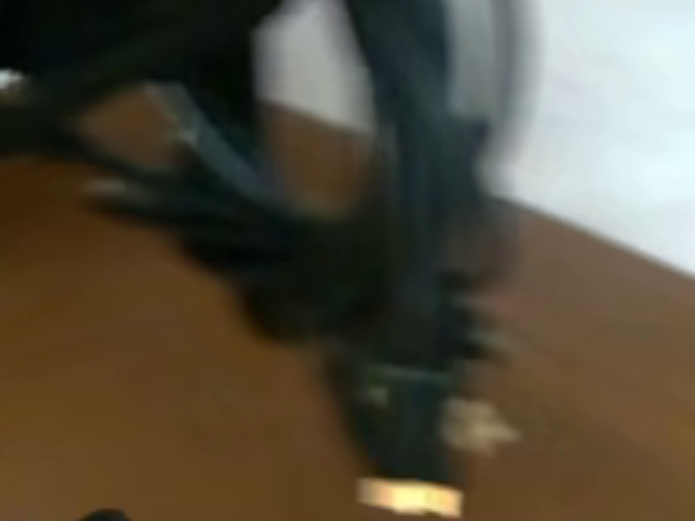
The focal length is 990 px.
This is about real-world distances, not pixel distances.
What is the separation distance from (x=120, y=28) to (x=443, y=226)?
87 millimetres

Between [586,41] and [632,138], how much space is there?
0.072 metres

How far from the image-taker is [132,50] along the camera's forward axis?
0.220m

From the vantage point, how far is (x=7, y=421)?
65.1cm

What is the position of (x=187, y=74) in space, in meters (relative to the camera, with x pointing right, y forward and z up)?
(-0.034, 0.226, 0.041)

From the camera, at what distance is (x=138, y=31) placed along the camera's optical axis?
22.0 cm

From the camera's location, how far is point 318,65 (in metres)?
0.844

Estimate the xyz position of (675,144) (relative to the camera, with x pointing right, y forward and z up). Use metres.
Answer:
(0.210, 0.611, 0.075)

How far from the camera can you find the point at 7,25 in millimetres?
215

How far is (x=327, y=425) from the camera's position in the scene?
2.005 feet

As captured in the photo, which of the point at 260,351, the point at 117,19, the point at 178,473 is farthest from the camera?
the point at 260,351

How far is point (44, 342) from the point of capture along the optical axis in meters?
0.703

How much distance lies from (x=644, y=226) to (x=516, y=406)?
17.0cm

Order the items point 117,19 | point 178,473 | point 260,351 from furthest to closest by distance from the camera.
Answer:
point 260,351
point 178,473
point 117,19

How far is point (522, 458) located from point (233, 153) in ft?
1.286

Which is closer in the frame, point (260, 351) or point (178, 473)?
point (178, 473)

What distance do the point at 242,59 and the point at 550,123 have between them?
48.8 centimetres

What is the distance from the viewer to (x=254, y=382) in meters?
0.647

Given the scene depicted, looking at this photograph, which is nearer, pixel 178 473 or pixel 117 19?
pixel 117 19

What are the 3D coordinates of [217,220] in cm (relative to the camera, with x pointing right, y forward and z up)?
(-2.7, 22.4, 0.9)

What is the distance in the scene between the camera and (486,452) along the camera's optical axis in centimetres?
57.6

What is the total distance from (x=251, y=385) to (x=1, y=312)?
0.650 ft

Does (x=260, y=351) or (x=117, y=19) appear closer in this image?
(x=117, y=19)
